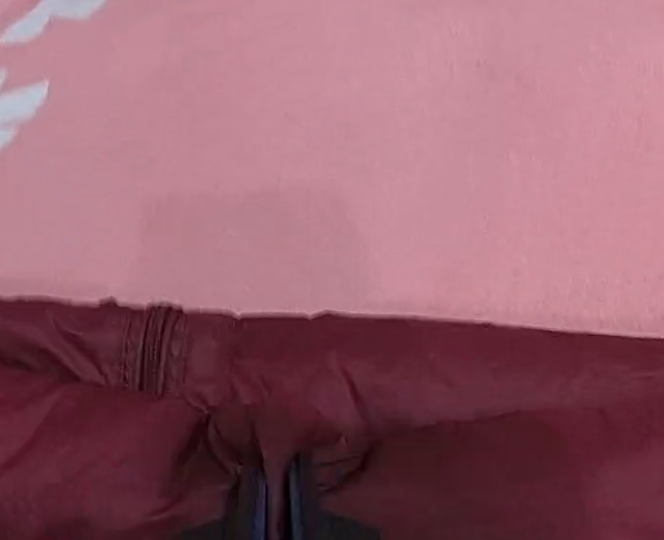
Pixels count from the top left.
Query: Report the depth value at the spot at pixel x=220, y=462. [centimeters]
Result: 12.4 cm
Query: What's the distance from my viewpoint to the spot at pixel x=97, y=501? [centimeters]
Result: 11.8 cm
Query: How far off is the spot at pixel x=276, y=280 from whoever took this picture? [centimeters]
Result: 22.7 cm
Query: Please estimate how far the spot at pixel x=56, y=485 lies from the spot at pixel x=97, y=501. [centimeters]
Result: 1.2 cm
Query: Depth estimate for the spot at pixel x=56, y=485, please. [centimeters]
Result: 12.0 cm
